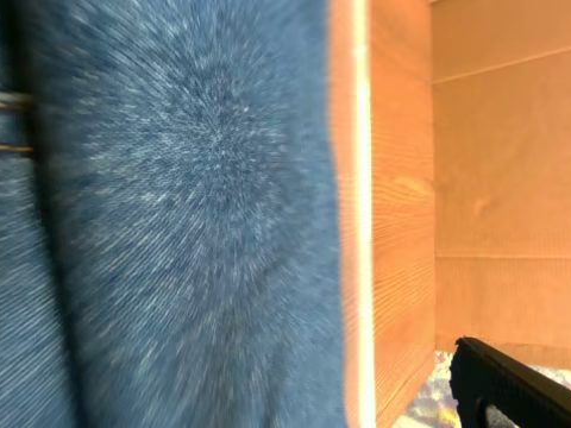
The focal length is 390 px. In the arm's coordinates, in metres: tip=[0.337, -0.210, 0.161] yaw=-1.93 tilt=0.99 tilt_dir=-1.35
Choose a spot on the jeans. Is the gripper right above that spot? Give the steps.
Jeans: pixel (32, 183)
Where the gripper would land: (6, 281)
Error right in the picture ~ 0.011 m
Error up in the picture ~ 0.052 m
Picture right, in the arm's axes = (cos(yaw), sin(yaw)) = (cos(-1.93), sin(-1.93)) = (-0.352, -0.936)
Picture up, in the arm's axes = (-sin(yaw), cos(yaw)) = (0.936, -0.352)
Move = error right * picture right + error up * picture up = 0.011 * (-0.352, -0.936) + 0.052 * (0.936, -0.352) = (0.045, -0.029) m
Target = tip + move = (0.337, -0.210) + (0.045, -0.029) = (0.382, -0.239) m
Length of the move = sqrt(0.045**2 + (-0.029)**2) = 0.054 m
Lined up (within 0.02 m)? 0.054 >= 0.02, so no
